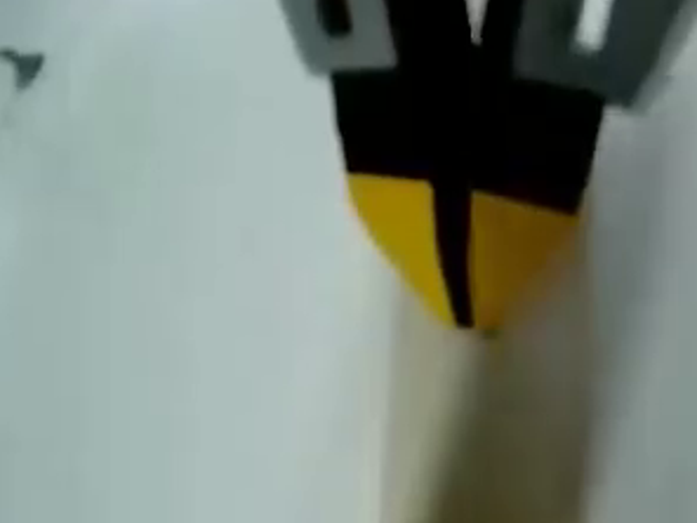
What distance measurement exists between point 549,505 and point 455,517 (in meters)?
0.032

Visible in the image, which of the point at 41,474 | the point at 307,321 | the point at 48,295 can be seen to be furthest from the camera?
the point at 48,295

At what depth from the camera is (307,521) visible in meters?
0.180

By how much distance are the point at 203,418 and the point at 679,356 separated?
20.3 cm

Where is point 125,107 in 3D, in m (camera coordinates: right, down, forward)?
(-0.159, -0.111, 0.311)

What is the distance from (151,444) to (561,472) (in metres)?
0.185

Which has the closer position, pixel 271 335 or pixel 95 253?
pixel 271 335

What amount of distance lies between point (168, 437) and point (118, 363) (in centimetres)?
5.2

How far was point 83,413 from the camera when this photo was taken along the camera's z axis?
238mm

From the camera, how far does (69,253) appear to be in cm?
28.1

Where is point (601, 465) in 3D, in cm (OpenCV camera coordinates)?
(9.0, 7.2, 14.9)

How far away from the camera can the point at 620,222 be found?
0.178 m

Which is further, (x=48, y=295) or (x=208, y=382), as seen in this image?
(x=48, y=295)

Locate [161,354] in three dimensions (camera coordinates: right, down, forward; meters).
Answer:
(-0.094, 0.042, 0.229)

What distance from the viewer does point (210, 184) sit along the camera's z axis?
0.832ft

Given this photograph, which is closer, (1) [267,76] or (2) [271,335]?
(2) [271,335]

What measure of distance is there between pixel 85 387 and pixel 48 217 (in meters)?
0.135

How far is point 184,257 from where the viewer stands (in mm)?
243

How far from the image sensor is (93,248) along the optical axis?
273mm

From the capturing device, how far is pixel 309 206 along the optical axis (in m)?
0.227

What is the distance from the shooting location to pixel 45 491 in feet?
0.765

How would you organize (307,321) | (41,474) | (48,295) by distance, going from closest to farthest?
(307,321) < (41,474) < (48,295)
